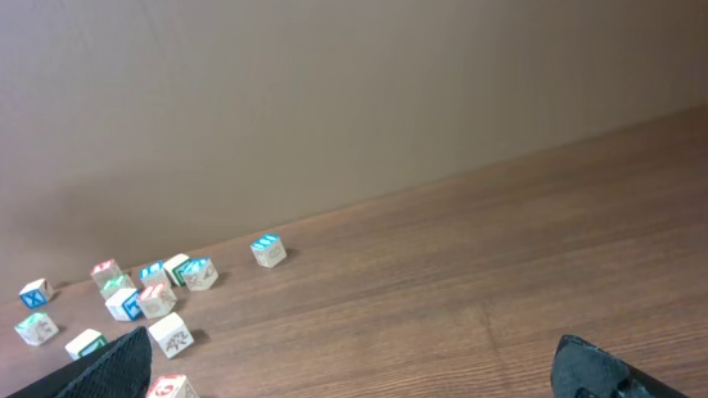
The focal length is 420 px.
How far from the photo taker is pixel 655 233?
1.307 ft

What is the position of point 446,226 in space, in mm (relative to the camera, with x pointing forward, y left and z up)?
(517, -114, -34)

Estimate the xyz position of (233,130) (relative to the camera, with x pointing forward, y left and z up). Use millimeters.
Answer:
(597, 173, 99)

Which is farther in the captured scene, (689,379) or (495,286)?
(495,286)

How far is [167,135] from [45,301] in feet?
1.10

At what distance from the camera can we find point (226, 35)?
0.55 meters

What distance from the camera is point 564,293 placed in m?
0.36

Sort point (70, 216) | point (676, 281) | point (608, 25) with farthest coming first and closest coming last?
point (70, 216)
point (608, 25)
point (676, 281)

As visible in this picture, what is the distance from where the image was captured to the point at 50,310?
2.033ft

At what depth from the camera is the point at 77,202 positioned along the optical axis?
2.072 ft

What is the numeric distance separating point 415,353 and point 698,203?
33.2cm

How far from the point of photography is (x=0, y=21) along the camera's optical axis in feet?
1.73

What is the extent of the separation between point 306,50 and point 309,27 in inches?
1.15

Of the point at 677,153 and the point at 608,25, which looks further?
the point at 608,25

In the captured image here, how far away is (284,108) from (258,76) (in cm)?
5.5

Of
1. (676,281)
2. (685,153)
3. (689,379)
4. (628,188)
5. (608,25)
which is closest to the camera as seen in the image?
(689,379)

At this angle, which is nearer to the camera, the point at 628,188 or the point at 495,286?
the point at 495,286

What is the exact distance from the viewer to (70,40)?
1.769 ft

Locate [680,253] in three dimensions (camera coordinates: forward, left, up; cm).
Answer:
(36.5, -28.8, -4.8)

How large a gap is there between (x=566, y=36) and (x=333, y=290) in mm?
463

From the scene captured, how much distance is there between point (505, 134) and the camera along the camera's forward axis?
0.62 metres

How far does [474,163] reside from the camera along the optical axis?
2.084 feet

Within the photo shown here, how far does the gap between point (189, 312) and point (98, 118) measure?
0.31m
